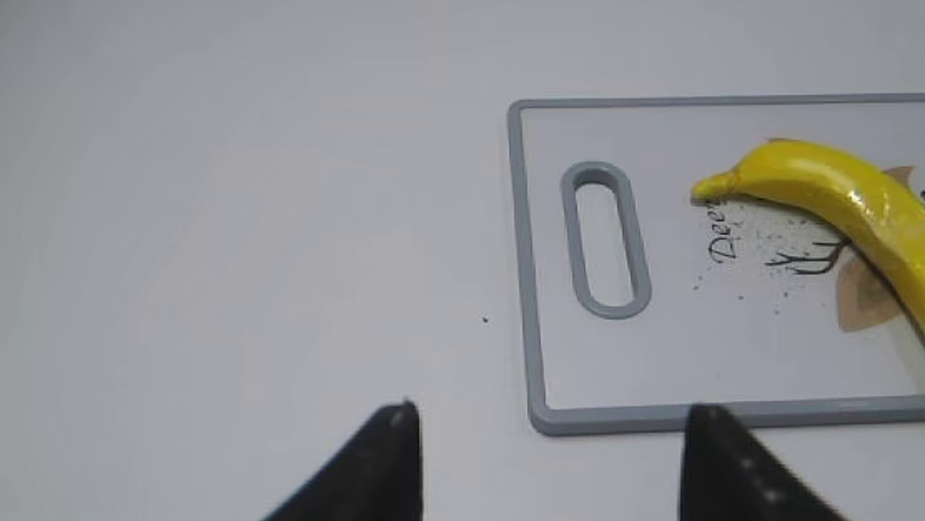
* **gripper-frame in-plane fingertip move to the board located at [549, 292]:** right 3 mm, down 95 mm
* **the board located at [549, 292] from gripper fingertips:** 298 mm
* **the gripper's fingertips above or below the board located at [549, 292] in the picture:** below
